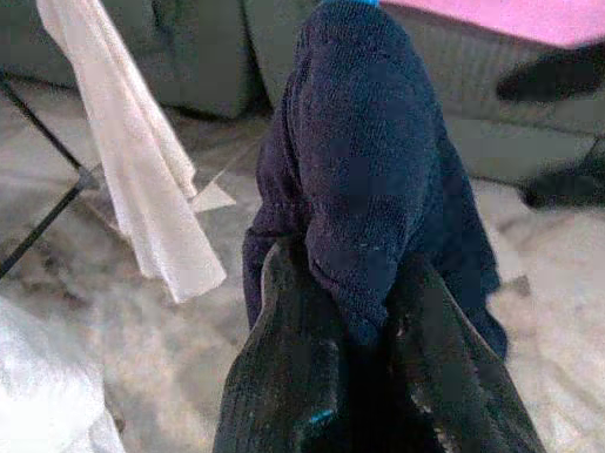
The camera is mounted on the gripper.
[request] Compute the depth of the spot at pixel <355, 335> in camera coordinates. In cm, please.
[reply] around 6.6 centimetres
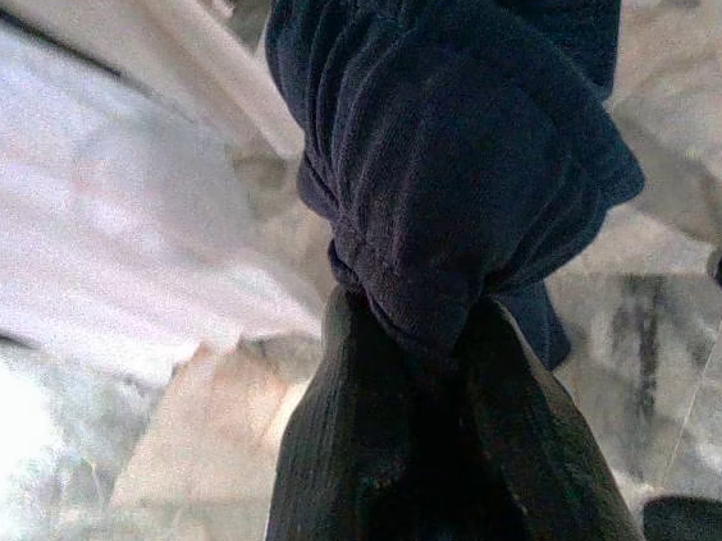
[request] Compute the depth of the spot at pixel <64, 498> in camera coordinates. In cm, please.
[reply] around 90.9 centimetres
